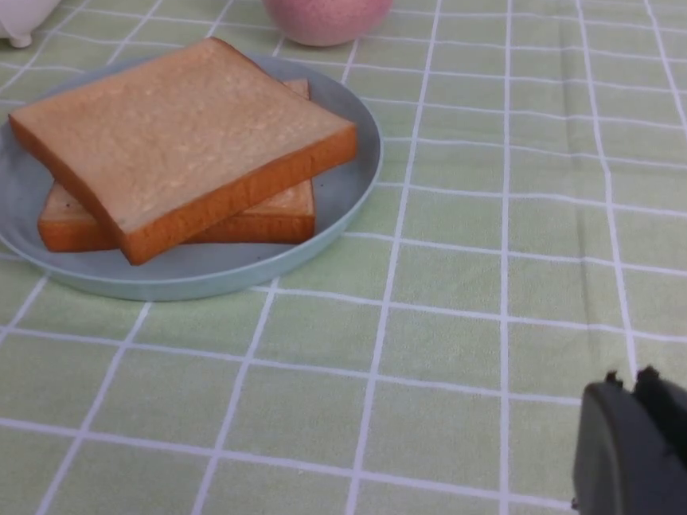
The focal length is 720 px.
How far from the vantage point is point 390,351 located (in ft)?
0.901

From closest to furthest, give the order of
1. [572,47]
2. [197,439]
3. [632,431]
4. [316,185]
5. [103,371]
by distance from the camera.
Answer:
[632,431]
[197,439]
[103,371]
[316,185]
[572,47]

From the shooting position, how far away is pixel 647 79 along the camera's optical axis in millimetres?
422

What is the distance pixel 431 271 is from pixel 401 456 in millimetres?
91

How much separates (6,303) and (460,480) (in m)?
0.193

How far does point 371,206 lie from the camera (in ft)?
1.112

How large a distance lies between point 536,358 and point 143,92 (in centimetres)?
22.0

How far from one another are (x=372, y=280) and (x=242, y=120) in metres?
0.097

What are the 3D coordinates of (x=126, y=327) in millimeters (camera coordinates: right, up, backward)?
(-85, -28, -285)

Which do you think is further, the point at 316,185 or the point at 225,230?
the point at 316,185

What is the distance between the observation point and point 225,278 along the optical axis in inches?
11.27

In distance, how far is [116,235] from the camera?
280 mm

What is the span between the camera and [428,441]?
0.805ft

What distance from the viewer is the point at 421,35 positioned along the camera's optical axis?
0.468 metres

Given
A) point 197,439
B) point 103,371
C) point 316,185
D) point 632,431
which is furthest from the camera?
point 316,185

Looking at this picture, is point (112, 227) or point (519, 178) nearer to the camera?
point (112, 227)

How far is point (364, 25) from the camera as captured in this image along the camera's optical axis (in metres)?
0.437

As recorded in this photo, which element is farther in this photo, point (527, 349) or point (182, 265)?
point (182, 265)

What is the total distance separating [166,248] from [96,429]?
7.4cm

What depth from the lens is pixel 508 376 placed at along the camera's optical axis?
0.871 ft

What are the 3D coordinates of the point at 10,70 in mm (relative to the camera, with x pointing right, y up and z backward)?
(-200, 113, -438)

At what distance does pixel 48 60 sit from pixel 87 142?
0.162 metres

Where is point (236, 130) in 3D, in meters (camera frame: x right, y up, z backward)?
(-0.048, 0.057, -0.324)
